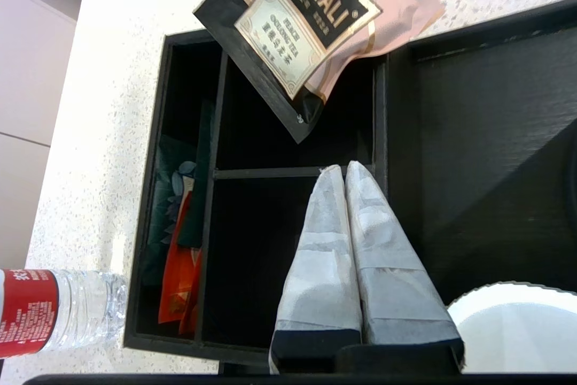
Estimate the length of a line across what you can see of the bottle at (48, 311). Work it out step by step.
Physical size ≈ 6.0 cm
Edges: (48, 270), (48, 349)
Size in the image = 349 - 270 = 79 px
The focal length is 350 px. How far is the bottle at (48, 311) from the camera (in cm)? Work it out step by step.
Distance = focal length * physical size / size in the image = 350 * 6.0 / 79 = 26.6 cm
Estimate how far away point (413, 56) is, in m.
0.215
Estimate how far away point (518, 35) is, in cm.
19.5
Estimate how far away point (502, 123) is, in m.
0.190
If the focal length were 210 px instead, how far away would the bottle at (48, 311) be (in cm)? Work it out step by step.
Distance = focal length * physical size / size in the image = 210 * 6.0 / 79 = 15.9 cm
